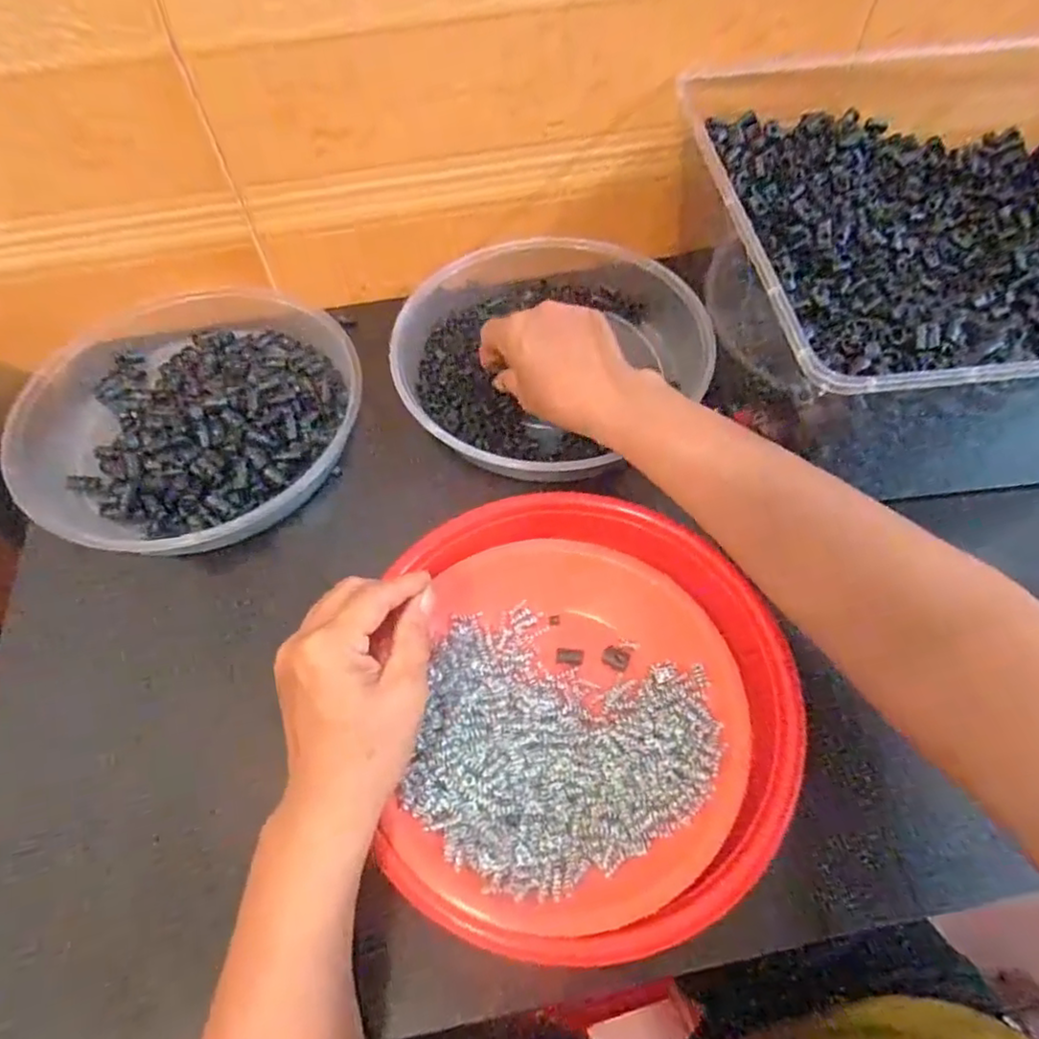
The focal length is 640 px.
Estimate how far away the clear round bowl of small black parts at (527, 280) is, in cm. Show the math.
Edges: (390, 356), (717, 356)
Real span: about 25.1 cm
Span in the image = 717 - 390 = 327 px
Distance = focal length * real span / span in the image = 640 * 25.1 / 327 = 49.1 cm
